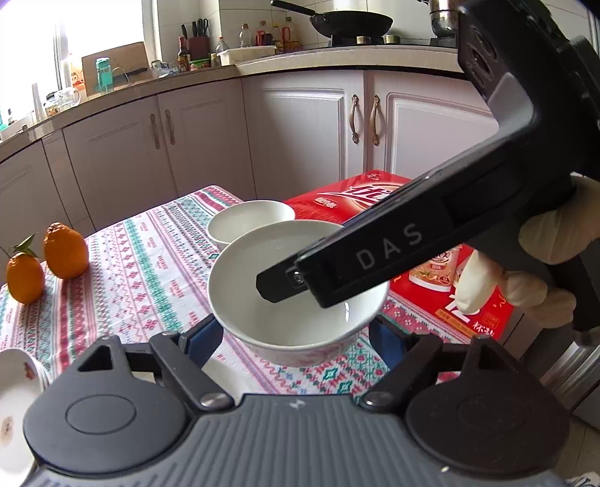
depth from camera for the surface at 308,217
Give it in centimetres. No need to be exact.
46cm
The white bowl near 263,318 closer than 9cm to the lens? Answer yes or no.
No
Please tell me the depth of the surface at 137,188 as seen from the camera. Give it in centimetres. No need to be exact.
94cm
